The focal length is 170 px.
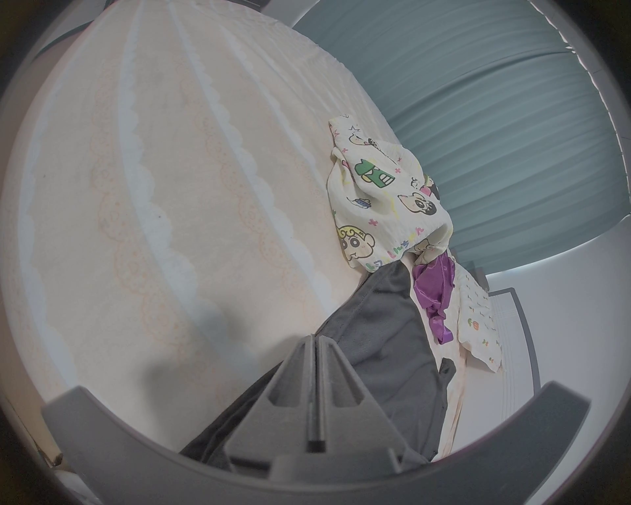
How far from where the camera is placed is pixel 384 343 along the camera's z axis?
0.17 metres

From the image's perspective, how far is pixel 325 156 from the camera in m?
0.20

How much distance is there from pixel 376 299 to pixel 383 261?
1.67 inches

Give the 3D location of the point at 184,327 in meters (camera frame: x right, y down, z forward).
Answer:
(-0.065, 0.037, 0.068)

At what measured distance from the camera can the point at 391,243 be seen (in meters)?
0.15

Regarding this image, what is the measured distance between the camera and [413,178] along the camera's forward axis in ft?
0.67

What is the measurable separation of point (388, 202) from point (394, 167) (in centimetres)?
10.4

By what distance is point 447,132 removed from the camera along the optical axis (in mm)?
963

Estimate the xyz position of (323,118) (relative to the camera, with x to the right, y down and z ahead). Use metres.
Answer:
(0.015, -0.223, 0.238)

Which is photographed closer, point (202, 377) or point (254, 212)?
point (202, 377)

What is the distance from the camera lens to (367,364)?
5.58 inches

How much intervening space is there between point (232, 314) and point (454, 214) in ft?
5.76

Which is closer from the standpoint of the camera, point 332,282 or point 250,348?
point 250,348

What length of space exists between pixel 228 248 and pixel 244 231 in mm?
16

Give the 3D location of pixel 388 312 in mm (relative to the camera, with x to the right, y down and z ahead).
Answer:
(85, 69, 184)

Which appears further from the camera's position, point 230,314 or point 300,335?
point 300,335

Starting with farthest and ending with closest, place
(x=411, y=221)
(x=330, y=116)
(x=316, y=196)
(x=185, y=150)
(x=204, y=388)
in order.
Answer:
1. (x=330, y=116)
2. (x=316, y=196)
3. (x=411, y=221)
4. (x=185, y=150)
5. (x=204, y=388)

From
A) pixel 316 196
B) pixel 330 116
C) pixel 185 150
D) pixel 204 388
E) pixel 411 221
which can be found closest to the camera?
pixel 204 388

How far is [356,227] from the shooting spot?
16.3cm

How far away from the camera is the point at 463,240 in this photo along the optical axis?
127.3 centimetres

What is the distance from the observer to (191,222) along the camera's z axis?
84mm

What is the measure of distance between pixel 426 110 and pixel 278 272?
5.624ft

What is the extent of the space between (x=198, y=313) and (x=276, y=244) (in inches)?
2.67
